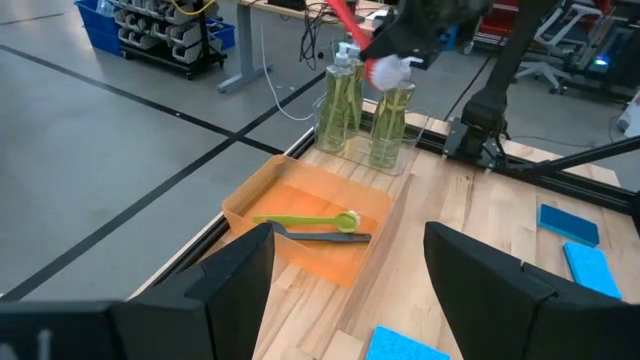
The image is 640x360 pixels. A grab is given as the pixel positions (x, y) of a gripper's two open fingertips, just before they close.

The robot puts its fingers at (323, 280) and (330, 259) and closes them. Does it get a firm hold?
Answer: Yes

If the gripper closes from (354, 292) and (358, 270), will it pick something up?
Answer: No

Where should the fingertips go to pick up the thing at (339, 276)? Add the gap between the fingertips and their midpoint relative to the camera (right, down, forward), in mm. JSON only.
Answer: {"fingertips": [[325, 284], [331, 256]], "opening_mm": 53, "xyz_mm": [10, 140, 519]}

